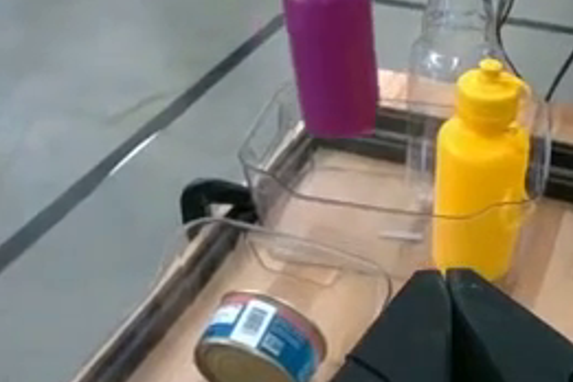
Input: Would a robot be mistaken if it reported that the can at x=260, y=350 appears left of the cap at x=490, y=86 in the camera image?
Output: no
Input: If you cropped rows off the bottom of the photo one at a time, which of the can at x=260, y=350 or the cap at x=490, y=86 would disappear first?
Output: the can
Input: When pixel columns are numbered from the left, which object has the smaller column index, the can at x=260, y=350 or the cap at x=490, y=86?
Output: the can
